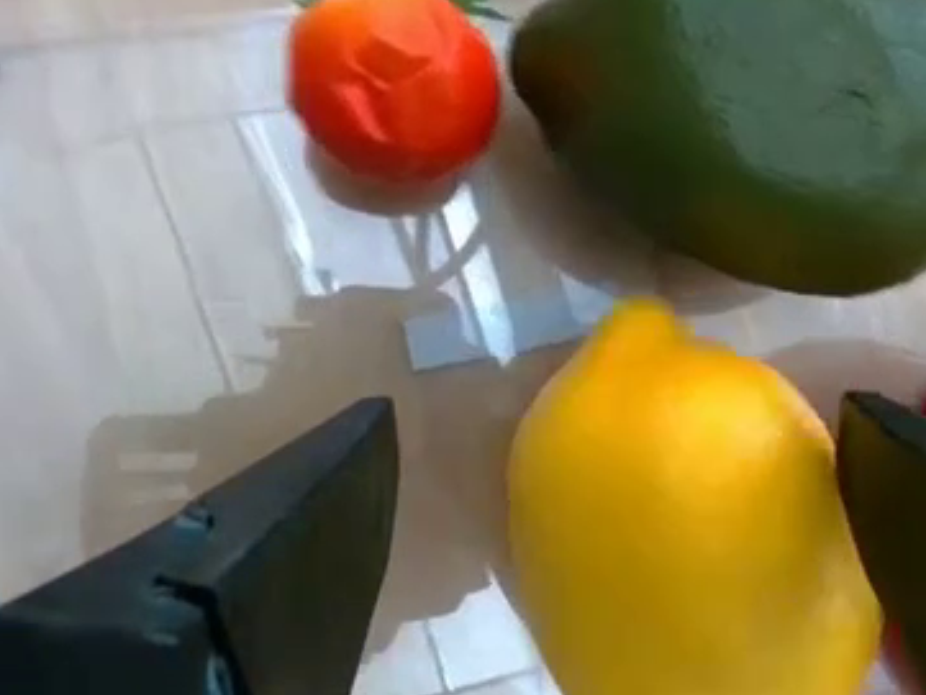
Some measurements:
- Lateral shift needed to align the end effector with the tomato? Measure in cm. Answer in a sentence.
- The off-center distance of the tomato from the gripper centerline is 2.9 cm left.
- What is the remaining forward travel for the fingers to reach the avocado? Measure in cm. Answer in a sentence.
- In the gripper's forward direction, the gap from the tips to the avocado measures 1.8 cm.
- How far should the end effector advance along its axis to be level with the tomato? Measure in cm. Answer in a sentence.
- Projected onto the approach axis, the distance from the fingertips to the tomato comes to 2.5 cm.
- how far is the lemon away from the gripper tips
Measure in cm. Answer in a sentence.
- Right now, the lemon is 1.4 cm from the gripper tips.
- is the avocado more right than the gripper fingers
Answer yes or no.
- yes
- How far is the tomato displaced vertically from the end effector's aim, in the end effector frame? Measure in cm. Answer in a sentence.
- The vertical component of the tomato's offset from the gripper axis, in the wrist image, is 4.6 cm up.
